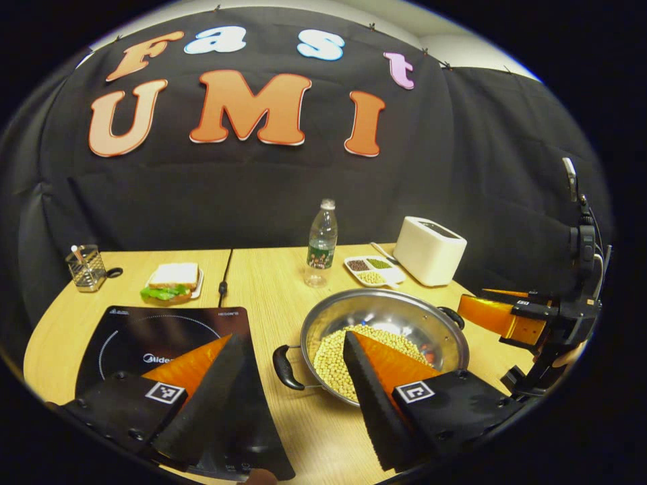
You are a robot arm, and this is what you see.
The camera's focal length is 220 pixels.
**Question:** The plate at (198, 288) and the white toaster at (429, 249): which one is nearer to the camera? Reply in plain English.
**Answer:** The plate is closest.

**Question:** Which of point (169, 216) or the steel pot at (391, 313) is the shorter distance from the camera? Reply in plain English.
**Answer:** The steel pot at (391, 313), it seems.

**Question:** What's the depth to point (278, 172) (inches)? Reply in plain English.
**Answer:** I'd estimate 25.6 inches.

**Question:** Point (150, 126) — depth (inches)? Reply in plain English.
**Answer:** 16.5 inches or so.

**Question:** I want to know how far point (396, 265) is from the camera. [inches] Reply in plain English.
**Answer:** 26.6 inches.

**Question:** between point (290, 136) and point (186, 176) which is further from camera
Reply in plain English.
**Answer:** Point (290, 136), it's more distant.

**Question:** Guess how far point (222, 186) is from the lens. [inches] Reply in plain English.
**Answer:** It's about 23.4 inches away.

**Question:** dist the white toaster at (429, 249) to the plate at (198, 288) (inches)? Reply in plain English.
**Answer:** approx 23.8 inches

